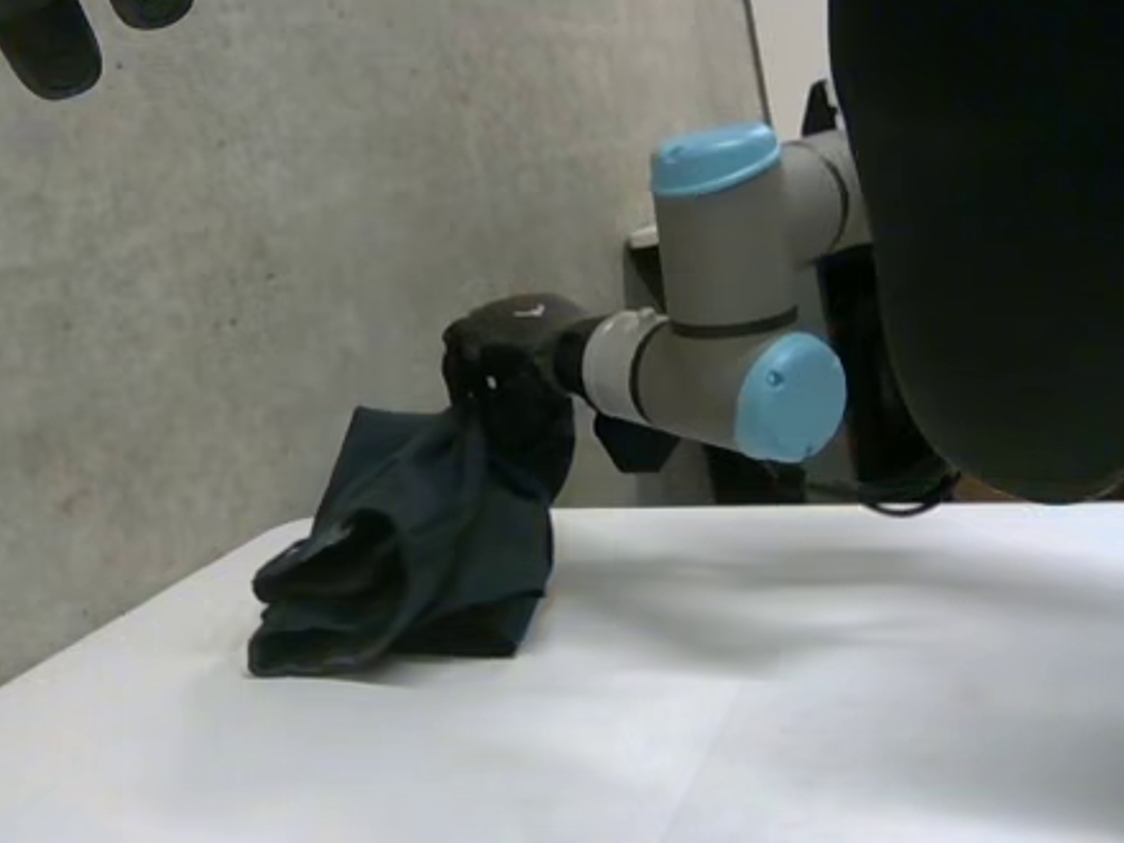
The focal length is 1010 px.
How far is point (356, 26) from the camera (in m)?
1.216
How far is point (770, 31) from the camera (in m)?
2.555
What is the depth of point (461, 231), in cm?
136.4
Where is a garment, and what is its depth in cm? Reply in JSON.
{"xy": [399, 558], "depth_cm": 62.2}
